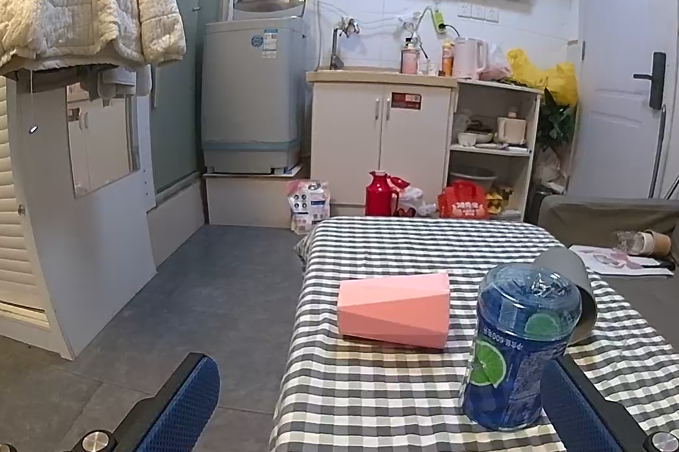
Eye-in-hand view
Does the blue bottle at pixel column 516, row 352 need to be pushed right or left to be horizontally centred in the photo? left
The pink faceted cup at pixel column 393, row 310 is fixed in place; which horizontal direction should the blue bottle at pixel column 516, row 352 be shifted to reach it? left
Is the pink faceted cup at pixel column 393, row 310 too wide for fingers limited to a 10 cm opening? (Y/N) N
